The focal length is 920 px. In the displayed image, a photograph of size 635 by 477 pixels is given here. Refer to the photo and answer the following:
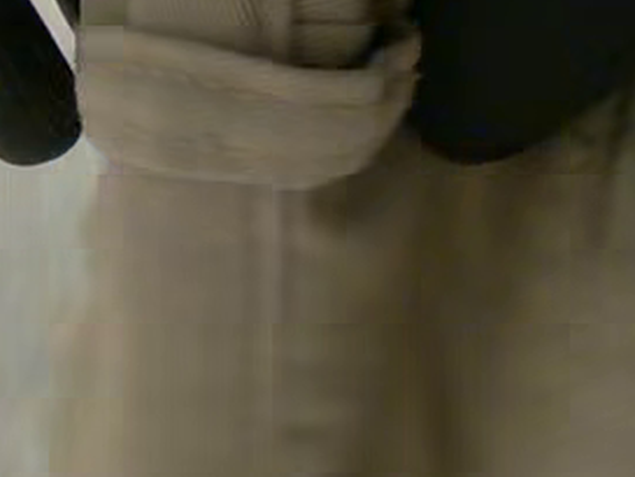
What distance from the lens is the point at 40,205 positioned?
508mm

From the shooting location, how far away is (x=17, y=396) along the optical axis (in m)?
0.50

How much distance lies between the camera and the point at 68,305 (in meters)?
0.51

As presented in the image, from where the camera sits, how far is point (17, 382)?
1.642 feet
